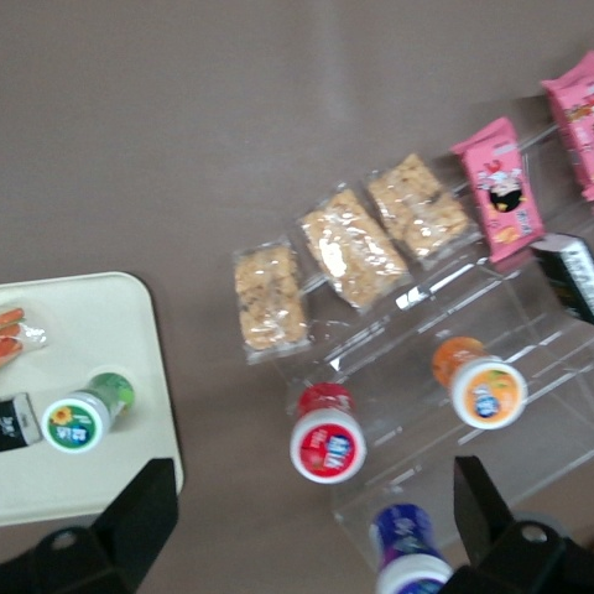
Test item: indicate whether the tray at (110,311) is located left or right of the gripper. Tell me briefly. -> Relative to the gripper, the tray at (110,311) is on the left.
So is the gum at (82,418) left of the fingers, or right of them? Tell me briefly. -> With the gripper as reference, the gum at (82,418) sits to the left.
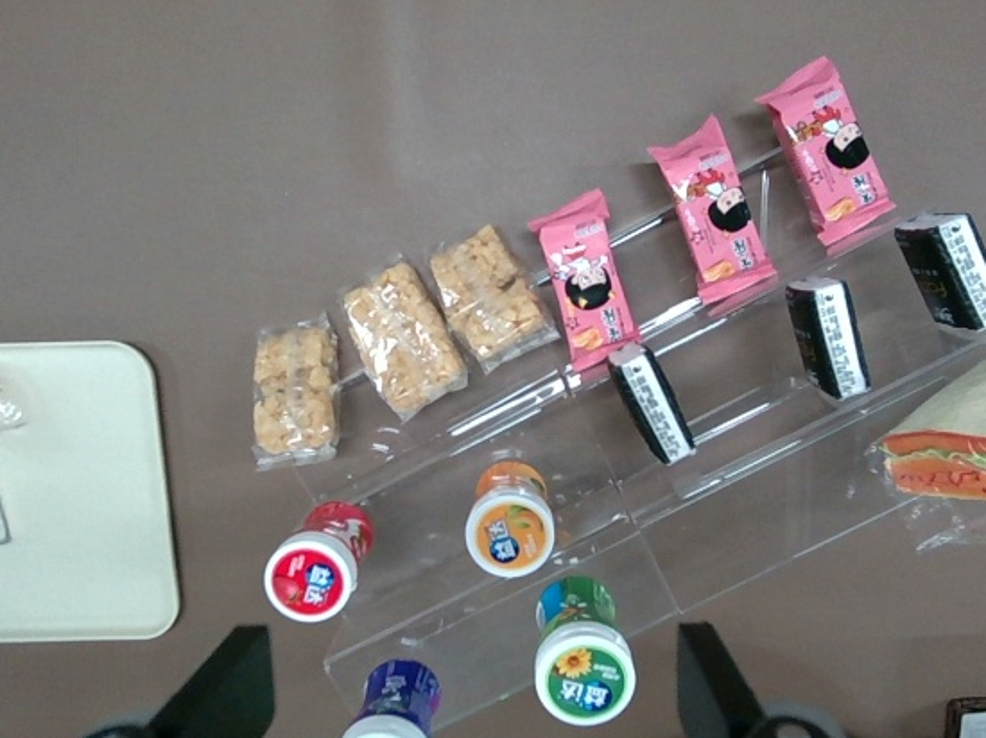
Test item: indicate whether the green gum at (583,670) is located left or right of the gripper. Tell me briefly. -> Relative to the gripper, the green gum at (583,670) is on the right.
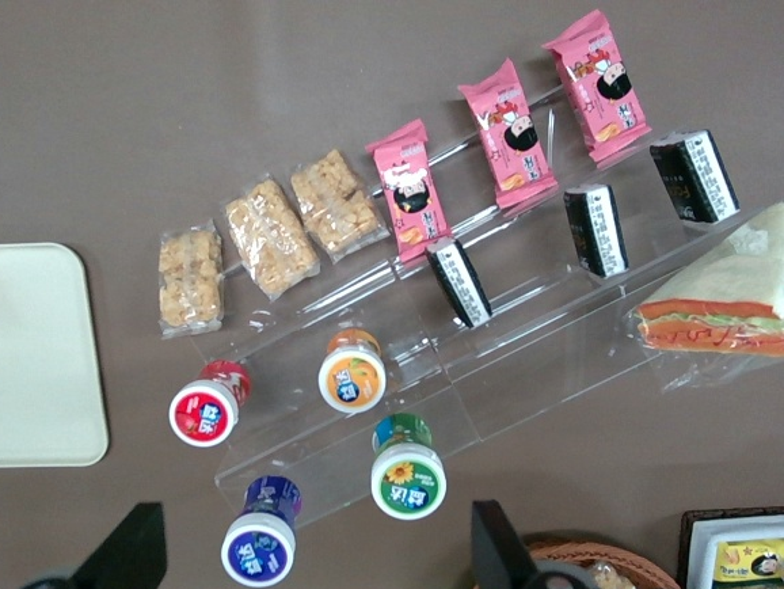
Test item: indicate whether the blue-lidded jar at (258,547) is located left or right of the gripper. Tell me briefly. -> Relative to the gripper, the blue-lidded jar at (258,547) is on the left.
